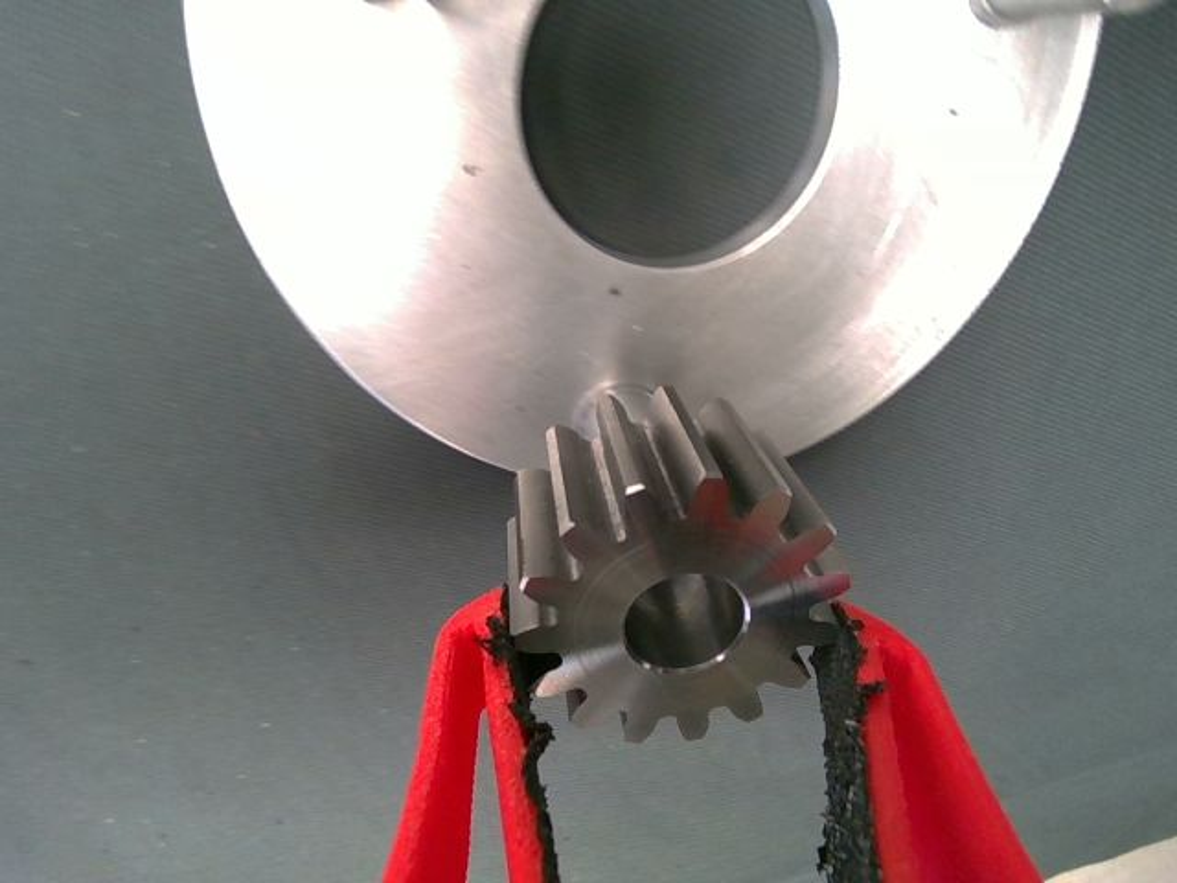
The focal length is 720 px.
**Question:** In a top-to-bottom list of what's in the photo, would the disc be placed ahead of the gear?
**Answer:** Yes.

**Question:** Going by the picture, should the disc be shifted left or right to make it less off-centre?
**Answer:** Right.

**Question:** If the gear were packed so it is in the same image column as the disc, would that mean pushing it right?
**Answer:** No.

